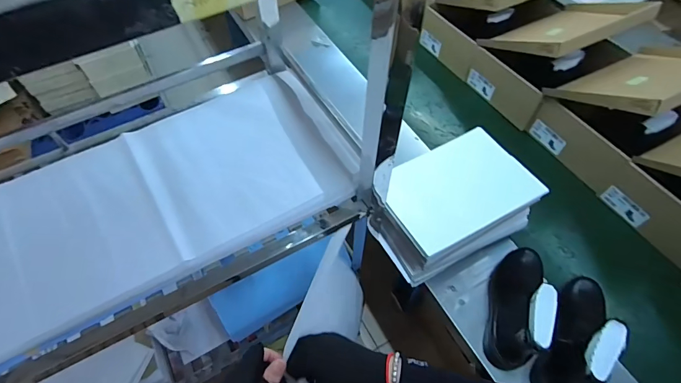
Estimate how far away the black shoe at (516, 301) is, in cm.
68.4
